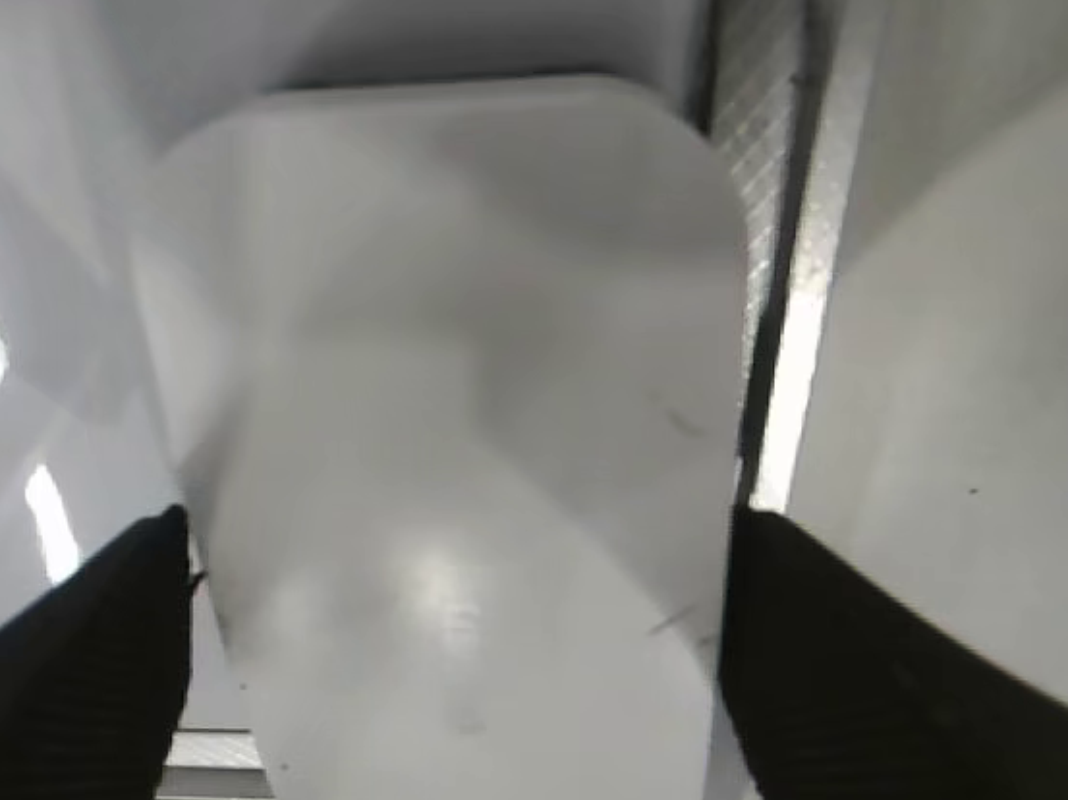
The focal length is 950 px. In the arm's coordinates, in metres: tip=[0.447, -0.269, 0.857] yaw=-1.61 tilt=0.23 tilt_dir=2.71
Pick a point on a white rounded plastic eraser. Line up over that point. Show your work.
White rounded plastic eraser: at (456, 433)
Going straight down, the gripper lands at: (451, 575)
Offset right in the image: about 0.001 m
Offset up in the image: about 0.023 m
Image right, in the arm's axes = (cos(yaw), sin(yaw)) = (cos(-1.61), sin(-1.61)) = (-0.039, -0.999)
Image up, in the arm's axes = (-sin(yaw), cos(yaw)) = (0.999, -0.039)
Move = offset right * image right + offset up * image up = 0.001 * (-0.039, -0.999) + 0.023 * (0.999, -0.039) = (0.023, -0.002) m
Target = tip + move = (0.447, -0.269) + (0.023, -0.002) = (0.470, -0.271) m
Length of the move = sqrt(0.023^2 + (-0.002)^2) = 0.023 m
Lined up before the move (within 0.02 m)? 0.023 >= 0.02, so no
